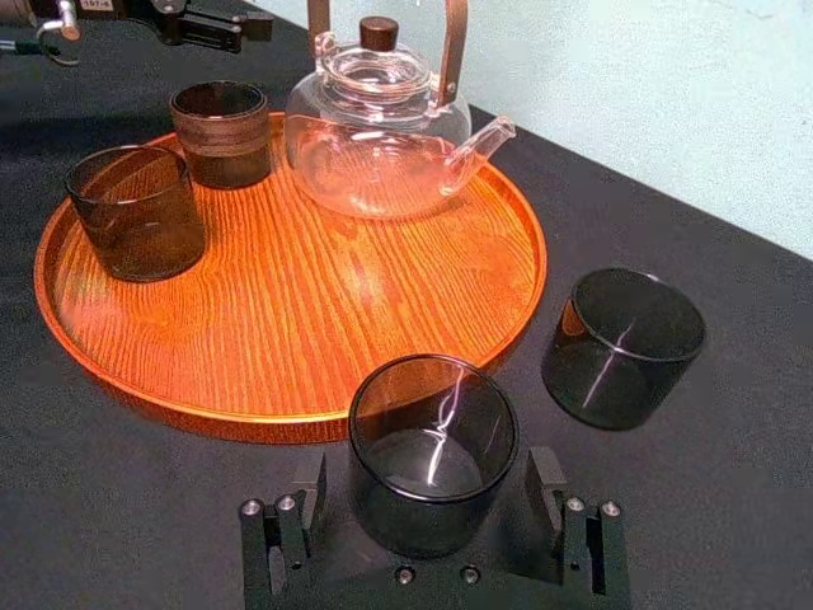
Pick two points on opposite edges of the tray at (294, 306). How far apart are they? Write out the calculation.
Real size ≈ 32.0 cm
Edge pixels: (74, 357), (514, 185)
Size in the image = √((514 − 74)² + (357 − 185)²) = 472 px
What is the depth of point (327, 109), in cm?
34.2
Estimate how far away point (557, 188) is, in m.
0.441
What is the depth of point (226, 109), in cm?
40.6
